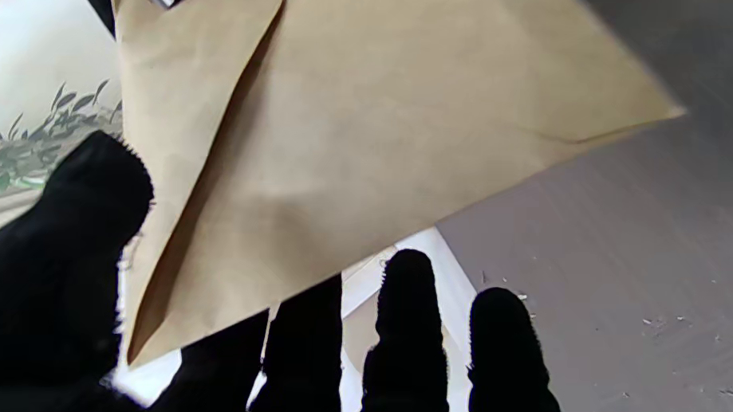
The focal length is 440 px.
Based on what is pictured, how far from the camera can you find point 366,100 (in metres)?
0.13

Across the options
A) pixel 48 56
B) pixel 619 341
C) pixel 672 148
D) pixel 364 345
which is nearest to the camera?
pixel 672 148

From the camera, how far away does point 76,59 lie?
2.573 feet

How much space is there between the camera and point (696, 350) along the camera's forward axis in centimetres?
28.8

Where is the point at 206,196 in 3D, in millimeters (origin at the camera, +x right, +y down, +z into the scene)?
(-53, -3, 138)

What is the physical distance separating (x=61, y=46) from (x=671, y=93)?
0.99 m

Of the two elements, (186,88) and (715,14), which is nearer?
(186,88)

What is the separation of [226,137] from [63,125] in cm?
75.6

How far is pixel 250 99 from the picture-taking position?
0.14 metres

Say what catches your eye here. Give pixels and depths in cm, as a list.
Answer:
- envelope [374, 86]: 13.1 cm

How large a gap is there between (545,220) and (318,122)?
0.29 metres

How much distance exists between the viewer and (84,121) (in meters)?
0.71

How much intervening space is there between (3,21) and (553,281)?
1.12m

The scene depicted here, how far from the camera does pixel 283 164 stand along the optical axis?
134mm

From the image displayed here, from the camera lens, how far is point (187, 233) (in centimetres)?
13.6

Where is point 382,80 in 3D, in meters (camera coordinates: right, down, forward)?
(0.004, -0.037, 0.131)

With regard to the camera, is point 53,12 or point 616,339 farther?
point 53,12

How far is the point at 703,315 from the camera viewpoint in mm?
275
